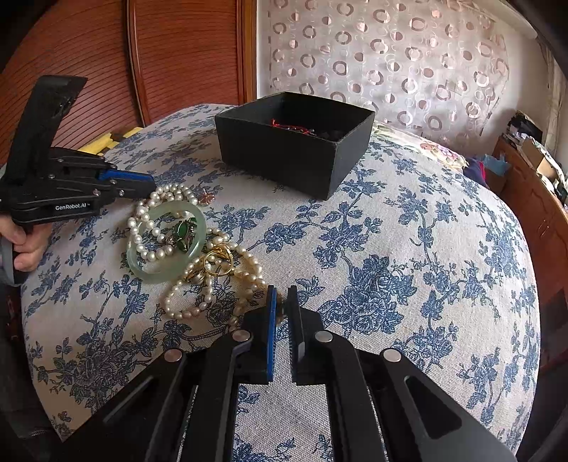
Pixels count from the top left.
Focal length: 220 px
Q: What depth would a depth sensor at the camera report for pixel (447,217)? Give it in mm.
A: 177 mm
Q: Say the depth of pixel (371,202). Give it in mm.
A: 186 mm
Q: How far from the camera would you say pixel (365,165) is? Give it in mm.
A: 228 mm
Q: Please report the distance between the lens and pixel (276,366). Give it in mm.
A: 103 mm
